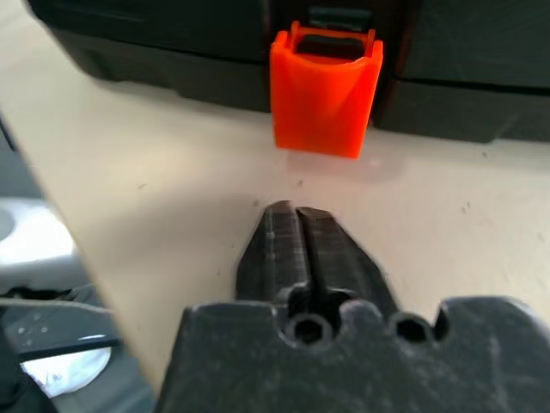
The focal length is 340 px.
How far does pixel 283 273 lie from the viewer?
65 millimetres

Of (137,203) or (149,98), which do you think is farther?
(149,98)

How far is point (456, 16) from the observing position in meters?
0.07

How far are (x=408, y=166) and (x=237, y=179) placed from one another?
0.195ft

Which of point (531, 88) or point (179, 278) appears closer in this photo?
point (531, 88)

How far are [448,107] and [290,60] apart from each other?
5.0 cm

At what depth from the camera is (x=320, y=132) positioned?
0.328 ft

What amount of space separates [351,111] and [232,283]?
0.06 meters

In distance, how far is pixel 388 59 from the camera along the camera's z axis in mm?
95

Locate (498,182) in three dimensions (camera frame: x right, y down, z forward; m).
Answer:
(0.073, -0.008, 0.109)

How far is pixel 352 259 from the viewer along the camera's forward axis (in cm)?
7.0

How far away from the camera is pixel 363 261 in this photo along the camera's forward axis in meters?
0.07

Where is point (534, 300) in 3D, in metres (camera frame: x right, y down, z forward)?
(0.072, 0.026, 0.094)

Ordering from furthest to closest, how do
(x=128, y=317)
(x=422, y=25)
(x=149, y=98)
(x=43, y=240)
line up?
1. (x=43, y=240)
2. (x=149, y=98)
3. (x=128, y=317)
4. (x=422, y=25)

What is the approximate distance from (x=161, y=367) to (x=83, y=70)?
0.403 ft

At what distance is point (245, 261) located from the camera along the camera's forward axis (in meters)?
0.07

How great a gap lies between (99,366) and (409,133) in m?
0.84

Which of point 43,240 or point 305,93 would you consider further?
point 43,240

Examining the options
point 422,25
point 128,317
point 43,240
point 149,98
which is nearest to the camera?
point 422,25

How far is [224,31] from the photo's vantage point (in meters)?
0.10

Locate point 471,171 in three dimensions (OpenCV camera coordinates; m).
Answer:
(0.066, -0.011, 0.112)

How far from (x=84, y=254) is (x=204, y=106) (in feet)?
0.24

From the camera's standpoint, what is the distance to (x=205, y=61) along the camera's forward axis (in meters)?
0.10
